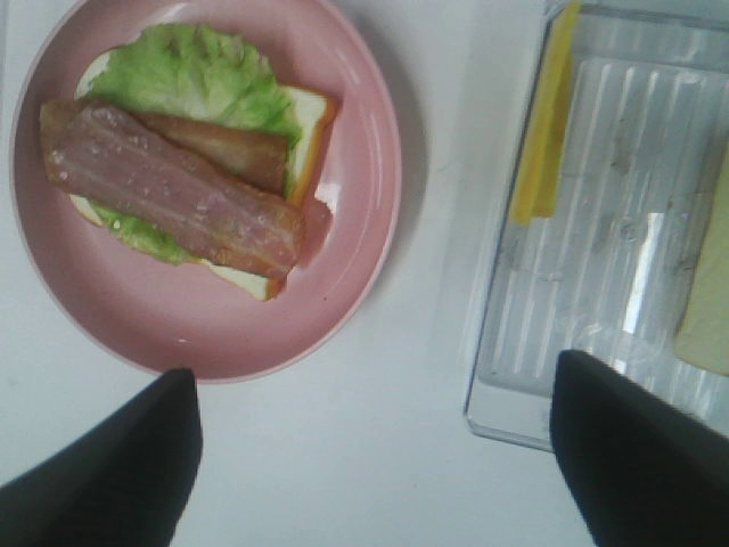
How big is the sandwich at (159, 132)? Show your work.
Physical size ~ 12.4 cm
Edge pixels: (74, 98), (309, 191)
Apparent size = sqrt((309 - 74)**2 + (191 - 98)**2) = 253 px
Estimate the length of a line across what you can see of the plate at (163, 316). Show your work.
Physical size ~ 19.9 cm
Edge pixels: (14, 190), (400, 190)
Apparent size = 400 - 14 = 386 px
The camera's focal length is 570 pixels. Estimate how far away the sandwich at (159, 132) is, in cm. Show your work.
Distance from the camera = focal length * physical size / apparent size = 570 * 12.4 / 253 = 27.9 cm
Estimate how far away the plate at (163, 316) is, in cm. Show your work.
Distance from the camera = focal length * physical size / apparent size = 570 * 19.9 / 386 = 29.4 cm
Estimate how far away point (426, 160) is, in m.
0.297
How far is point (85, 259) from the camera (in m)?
0.318
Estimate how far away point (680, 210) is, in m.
0.282
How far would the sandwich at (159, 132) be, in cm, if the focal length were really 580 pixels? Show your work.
Distance from the camera = focal length * physical size / apparent size = 580 * 12.4 / 253 = 28.4 cm
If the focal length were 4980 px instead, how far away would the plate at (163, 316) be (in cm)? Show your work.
Distance from the camera = focal length * physical size / apparent size = 4980 * 19.9 / 386 = 256.7 cm
